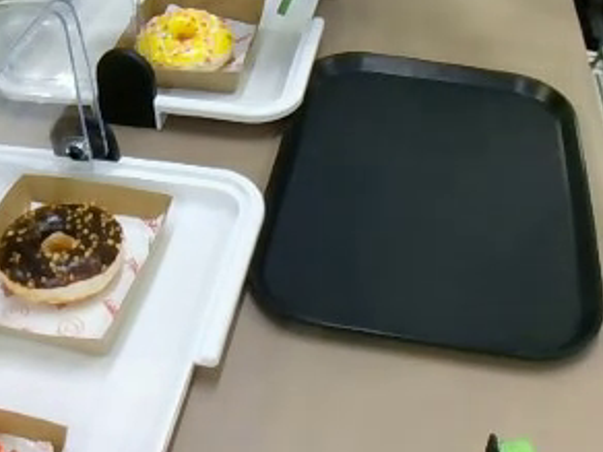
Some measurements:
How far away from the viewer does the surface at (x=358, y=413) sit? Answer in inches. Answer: 18.2 inches
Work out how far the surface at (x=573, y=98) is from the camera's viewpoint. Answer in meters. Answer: 0.722 meters
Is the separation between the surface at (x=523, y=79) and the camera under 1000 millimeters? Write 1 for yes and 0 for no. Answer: 1
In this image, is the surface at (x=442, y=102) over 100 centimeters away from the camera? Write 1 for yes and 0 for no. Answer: 0
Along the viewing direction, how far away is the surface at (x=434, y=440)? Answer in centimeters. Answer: 44.9 centimeters
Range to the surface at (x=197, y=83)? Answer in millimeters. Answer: 694 millimeters
